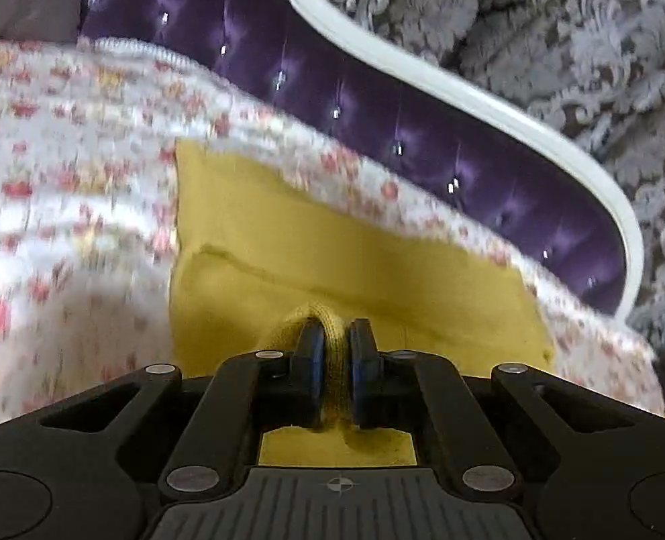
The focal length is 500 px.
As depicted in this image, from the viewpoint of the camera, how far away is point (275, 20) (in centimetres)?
67.3

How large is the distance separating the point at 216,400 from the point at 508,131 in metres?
0.735

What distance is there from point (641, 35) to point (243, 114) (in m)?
0.591

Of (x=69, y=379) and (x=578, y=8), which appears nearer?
(x=69, y=379)

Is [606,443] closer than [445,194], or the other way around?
[606,443]

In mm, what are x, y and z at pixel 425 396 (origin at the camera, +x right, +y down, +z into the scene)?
(17, 23, 87)

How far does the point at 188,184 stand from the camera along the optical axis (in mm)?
428

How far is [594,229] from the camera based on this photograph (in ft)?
2.423

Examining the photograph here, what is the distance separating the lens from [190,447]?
71 mm

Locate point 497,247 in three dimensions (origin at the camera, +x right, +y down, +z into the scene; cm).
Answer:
(23.9, -3.0, 69.9)

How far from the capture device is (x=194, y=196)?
422 millimetres

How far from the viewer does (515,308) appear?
1.900 ft

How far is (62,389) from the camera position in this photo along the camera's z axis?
230 mm

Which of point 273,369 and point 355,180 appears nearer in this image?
point 273,369

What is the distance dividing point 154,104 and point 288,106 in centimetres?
23.9

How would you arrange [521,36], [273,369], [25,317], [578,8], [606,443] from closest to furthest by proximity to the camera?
[606,443], [273,369], [25,317], [578,8], [521,36]

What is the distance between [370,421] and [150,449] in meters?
0.047

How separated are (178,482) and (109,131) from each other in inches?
17.70

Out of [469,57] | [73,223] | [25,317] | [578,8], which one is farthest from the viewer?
[469,57]

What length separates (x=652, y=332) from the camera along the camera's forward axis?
2.774 ft

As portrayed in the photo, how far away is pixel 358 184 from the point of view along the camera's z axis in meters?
0.647

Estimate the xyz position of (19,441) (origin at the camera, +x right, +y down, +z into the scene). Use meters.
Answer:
(-0.049, 0.028, 0.064)

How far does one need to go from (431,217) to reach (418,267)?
14.3 cm
